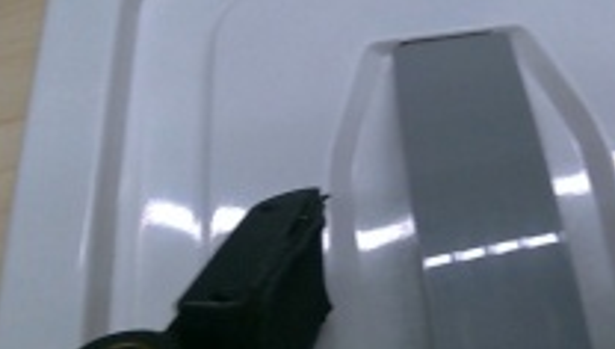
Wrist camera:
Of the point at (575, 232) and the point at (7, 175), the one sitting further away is the point at (7, 175).
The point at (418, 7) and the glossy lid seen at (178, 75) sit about 2.1 in from each other.
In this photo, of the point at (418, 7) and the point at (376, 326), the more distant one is the point at (418, 7).
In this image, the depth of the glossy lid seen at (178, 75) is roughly 5.8 in.
